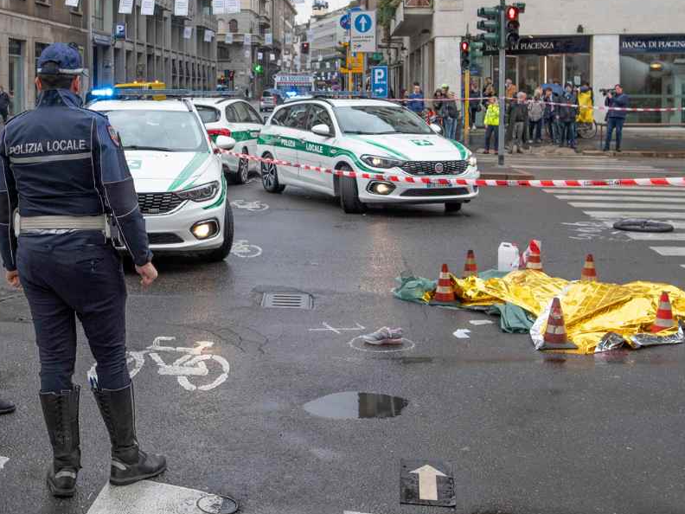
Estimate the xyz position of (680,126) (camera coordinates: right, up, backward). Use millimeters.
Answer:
(11820, 4556, -36941)

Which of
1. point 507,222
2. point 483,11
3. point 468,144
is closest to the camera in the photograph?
point 507,222

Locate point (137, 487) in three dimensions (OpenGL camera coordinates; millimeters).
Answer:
(-908, -1018, -4713)

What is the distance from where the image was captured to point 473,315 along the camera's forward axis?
336 inches

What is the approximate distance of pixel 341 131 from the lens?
15705mm

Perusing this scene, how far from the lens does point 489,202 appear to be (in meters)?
16.9

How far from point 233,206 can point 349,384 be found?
9.82 m

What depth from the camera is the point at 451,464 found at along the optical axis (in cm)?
508

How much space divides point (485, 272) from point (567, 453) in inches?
192

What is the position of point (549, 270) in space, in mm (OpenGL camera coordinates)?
(2095, -135, -10720)

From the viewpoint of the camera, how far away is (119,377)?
15.6 feet

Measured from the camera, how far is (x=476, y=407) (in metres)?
6.04

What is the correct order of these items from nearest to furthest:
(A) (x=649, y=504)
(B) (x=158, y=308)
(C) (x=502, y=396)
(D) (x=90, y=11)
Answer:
(A) (x=649, y=504) → (C) (x=502, y=396) → (B) (x=158, y=308) → (D) (x=90, y=11)

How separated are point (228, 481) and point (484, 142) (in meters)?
28.2

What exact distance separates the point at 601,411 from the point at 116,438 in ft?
9.05

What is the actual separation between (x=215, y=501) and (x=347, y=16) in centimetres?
3294

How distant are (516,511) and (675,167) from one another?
21.8m

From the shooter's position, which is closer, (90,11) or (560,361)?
(560,361)

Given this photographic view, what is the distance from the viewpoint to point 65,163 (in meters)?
4.53

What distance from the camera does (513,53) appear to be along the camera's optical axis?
3895 cm

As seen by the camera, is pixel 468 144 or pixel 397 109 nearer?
pixel 397 109

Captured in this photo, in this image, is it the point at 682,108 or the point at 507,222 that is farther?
the point at 682,108

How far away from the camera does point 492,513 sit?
14.7 feet
